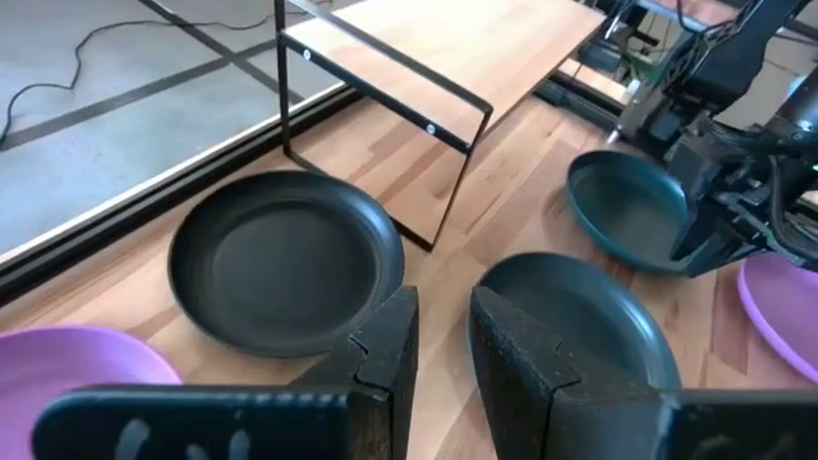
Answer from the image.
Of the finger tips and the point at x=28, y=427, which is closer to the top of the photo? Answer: The finger tips
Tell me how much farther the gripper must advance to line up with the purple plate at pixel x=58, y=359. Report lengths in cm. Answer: 13 centimetres
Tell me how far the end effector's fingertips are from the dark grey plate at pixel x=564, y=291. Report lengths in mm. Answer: 348 millimetres
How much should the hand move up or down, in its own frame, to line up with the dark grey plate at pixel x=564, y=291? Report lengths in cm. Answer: Down by 15 centimetres
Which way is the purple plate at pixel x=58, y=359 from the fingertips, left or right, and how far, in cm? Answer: Left by 25 centimetres
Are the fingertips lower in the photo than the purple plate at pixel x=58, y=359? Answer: No
